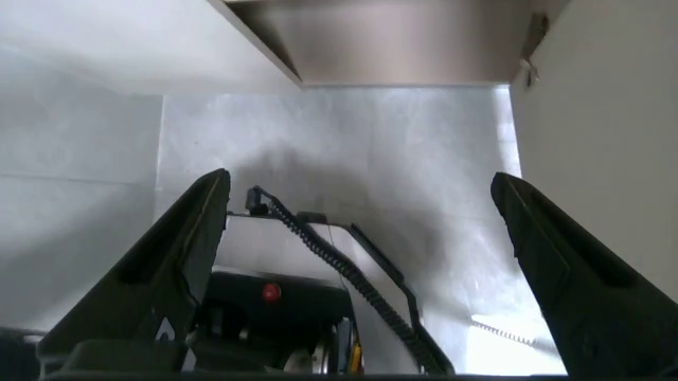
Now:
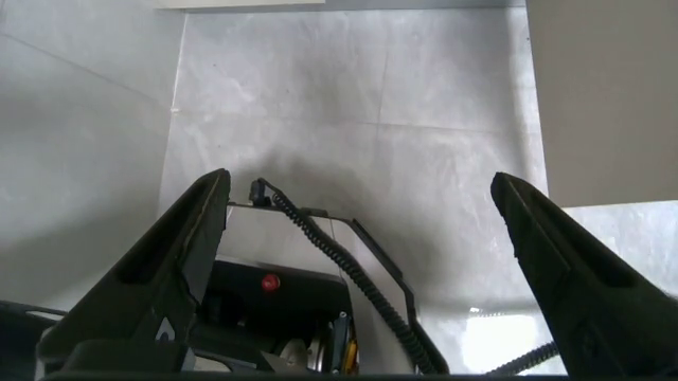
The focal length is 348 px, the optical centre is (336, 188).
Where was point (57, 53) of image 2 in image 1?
[28, 174]
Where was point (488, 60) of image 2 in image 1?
[476, 144]
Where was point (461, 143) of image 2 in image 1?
[451, 230]
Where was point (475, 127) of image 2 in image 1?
[465, 214]
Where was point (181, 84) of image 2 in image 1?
[163, 162]
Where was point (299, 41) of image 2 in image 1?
[281, 120]
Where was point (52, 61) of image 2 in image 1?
[23, 184]
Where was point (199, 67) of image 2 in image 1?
[181, 144]
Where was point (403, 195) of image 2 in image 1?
hidden
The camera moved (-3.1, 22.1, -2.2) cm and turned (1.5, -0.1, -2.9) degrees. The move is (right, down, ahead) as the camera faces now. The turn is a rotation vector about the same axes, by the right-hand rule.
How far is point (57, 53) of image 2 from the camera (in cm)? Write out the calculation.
Same point in image 1: (28, 174)
Lens distortion: small
With the camera's turn undone = (28, 174) rotated by (-1.5, 0.1, 2.9) degrees = (30, 168)
Shift in y = 168 - 53 = 115 px
Pixels from centre = 168 - 188 = -20 px
Depth = (focal length · move down - pixels from centre · move ahead) / shift = (348 · 22.1 - (-20) · (-2.2)) / 115 = (7690.8 - 44) / 115 = 7646.8 / 115 = 66.5 cm
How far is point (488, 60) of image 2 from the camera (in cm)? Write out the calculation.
Same point in image 1: (476, 144)
Lens distortion: small
With the camera's turn undone = (476, 144) rotated by (-1.5, 0.1, 2.9) degrees = (478, 160)
Shift in y = 160 - 60 = 100 px
Pixels from centre = 160 - 188 = -28 px
Depth = (focal length · move down - pixels from centre · move ahead) / shift = (348 · 22.1 - (-28) · (-2.2)) / 100 = (7690.8 - 61.6) / 100 = 7629.2 / 100 = 76.3 cm
